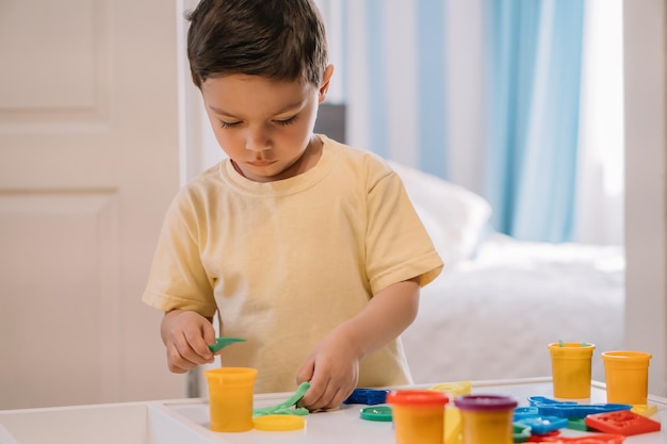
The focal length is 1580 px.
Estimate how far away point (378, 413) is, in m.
1.666
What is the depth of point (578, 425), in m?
1.590
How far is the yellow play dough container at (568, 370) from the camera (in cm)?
177.8
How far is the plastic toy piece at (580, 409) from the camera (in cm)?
162.7
